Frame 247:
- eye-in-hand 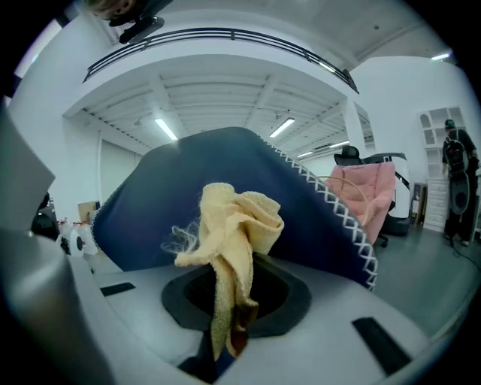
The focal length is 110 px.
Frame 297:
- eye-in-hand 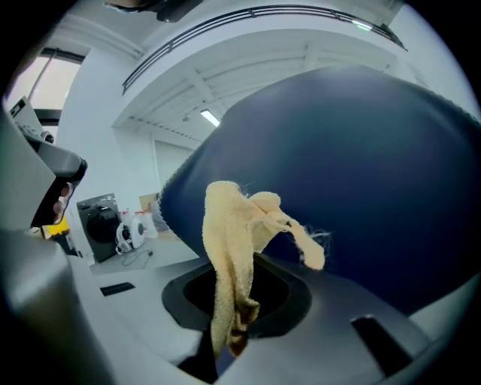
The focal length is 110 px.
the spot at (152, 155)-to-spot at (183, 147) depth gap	1.29 meters
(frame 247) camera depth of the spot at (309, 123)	3.00 meters
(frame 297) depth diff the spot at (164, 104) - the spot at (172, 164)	-1.62 meters
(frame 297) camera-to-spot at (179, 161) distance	3.75 meters
